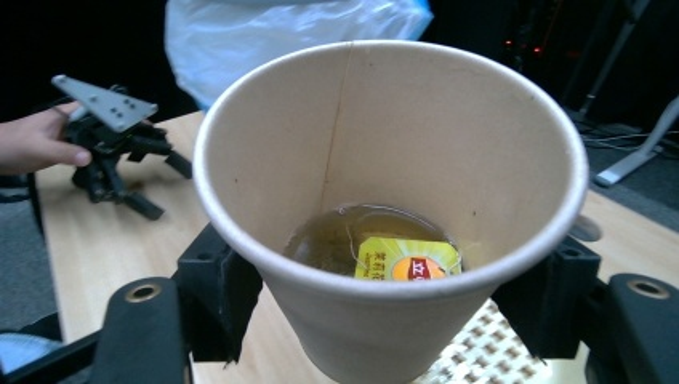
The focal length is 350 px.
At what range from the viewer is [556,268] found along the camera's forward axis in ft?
0.226

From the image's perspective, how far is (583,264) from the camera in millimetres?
68

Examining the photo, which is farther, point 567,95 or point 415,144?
point 567,95

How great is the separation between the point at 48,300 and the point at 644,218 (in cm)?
148.1

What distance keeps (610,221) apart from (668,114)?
1565 mm

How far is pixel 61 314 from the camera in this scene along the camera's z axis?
0.323 metres

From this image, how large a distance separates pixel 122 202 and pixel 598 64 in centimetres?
225.7

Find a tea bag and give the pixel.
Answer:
[407,258]

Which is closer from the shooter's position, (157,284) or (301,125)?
(157,284)

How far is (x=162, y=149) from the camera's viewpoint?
0.449 m

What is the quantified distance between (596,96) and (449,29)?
945mm

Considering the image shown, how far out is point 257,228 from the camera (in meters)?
0.091

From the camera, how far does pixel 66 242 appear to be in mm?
386

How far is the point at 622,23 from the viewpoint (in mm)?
1656

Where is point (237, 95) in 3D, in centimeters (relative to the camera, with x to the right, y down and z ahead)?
(-2.2, -2.1, 7.7)

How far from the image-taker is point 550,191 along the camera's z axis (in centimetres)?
6.7

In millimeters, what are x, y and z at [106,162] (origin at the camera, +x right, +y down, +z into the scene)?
(-262, -33, 391)

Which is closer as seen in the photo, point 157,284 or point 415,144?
point 157,284
